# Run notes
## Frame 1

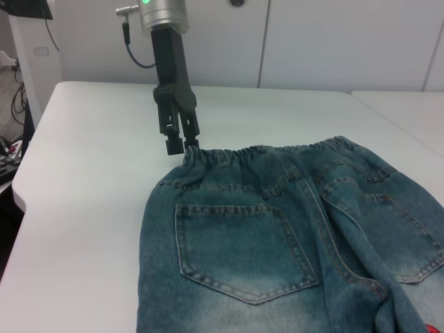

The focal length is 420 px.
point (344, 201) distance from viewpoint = 43.2 cm
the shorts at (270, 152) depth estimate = 51.9 cm
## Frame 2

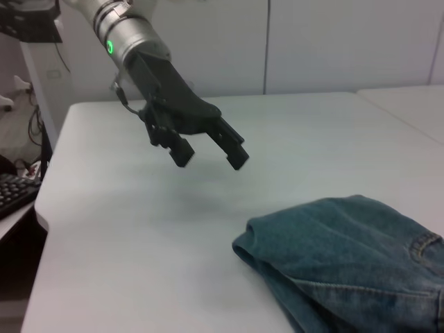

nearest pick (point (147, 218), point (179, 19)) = point (147, 218)
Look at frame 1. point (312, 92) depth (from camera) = 90.3 cm
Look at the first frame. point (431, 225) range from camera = 45.5 cm
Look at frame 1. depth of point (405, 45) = 88.3 cm
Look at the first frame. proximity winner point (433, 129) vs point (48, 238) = point (48, 238)
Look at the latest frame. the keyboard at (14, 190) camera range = 88.9 cm
